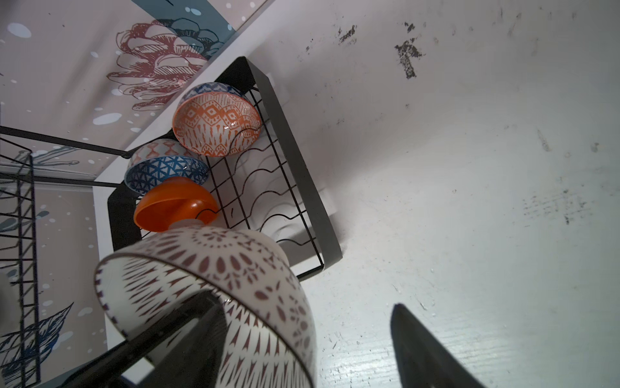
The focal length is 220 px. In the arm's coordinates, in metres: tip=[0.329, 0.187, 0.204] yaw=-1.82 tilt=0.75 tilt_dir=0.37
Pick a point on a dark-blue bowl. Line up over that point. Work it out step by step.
Dark-blue bowl: pixel (165, 171)
Spot straight below the gripper: (306, 315)
Gap right in the image: about -0.306 m
Gap up in the image: about 0.109 m
Image right, in the arm's axes = (cos(yaw), sin(yaw)) = (cos(-1.82), sin(-1.82)) = (-0.247, -0.969)
Image up, in the arm's axes = (-sin(yaw), cos(yaw)) = (0.969, -0.247)
Move = gap right * image right + gap up * image up = -0.306 * (-0.247, -0.969) + 0.109 * (0.969, -0.247) = (0.181, 0.270) m
Goal = tip + move = (0.329, 0.187) + (0.181, 0.270) = (0.510, 0.457) m
Length of the move = sqrt(0.181^2 + 0.270^2) = 0.325 m
Lined up to begin with (within 0.02 m)? 0.325 >= 0.02, so no
